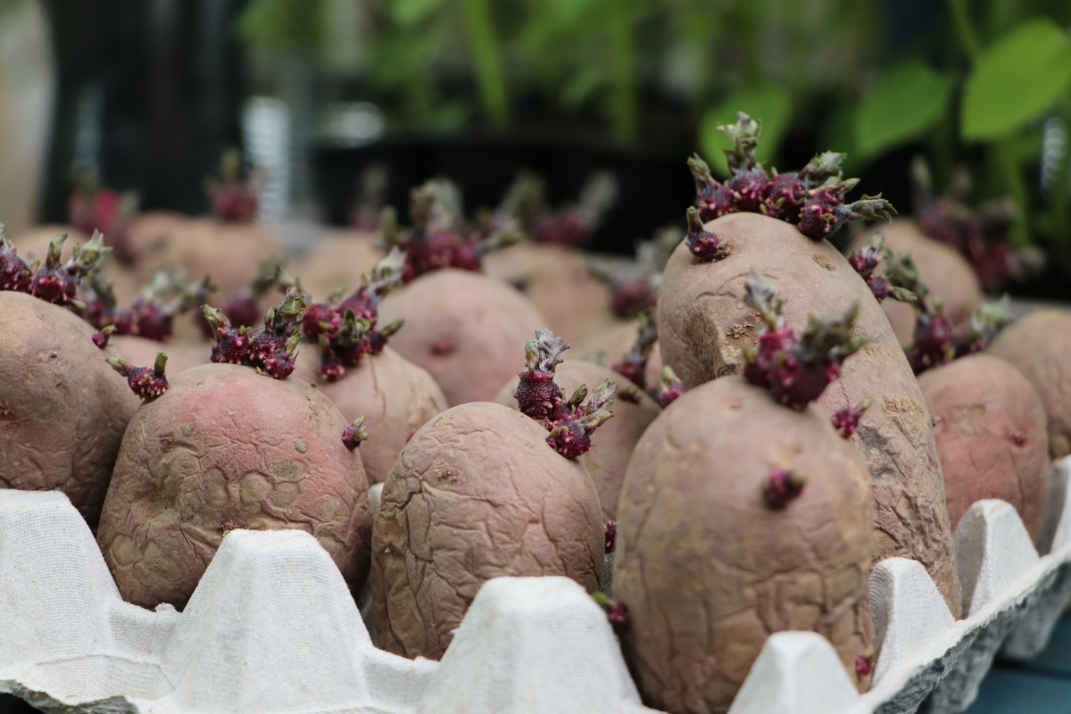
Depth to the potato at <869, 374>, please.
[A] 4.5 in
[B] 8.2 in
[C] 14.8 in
C
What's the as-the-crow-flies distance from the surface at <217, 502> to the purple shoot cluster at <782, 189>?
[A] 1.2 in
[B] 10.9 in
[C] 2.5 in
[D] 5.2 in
D
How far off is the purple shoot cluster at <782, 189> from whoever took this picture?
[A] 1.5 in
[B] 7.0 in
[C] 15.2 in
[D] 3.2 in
C
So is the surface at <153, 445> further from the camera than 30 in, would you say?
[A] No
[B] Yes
A
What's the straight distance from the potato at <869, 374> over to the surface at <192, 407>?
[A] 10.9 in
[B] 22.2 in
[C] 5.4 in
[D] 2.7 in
C
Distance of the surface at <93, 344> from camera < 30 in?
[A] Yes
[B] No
A
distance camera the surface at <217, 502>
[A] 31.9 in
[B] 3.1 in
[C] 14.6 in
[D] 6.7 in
C
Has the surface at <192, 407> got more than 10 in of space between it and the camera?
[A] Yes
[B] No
A
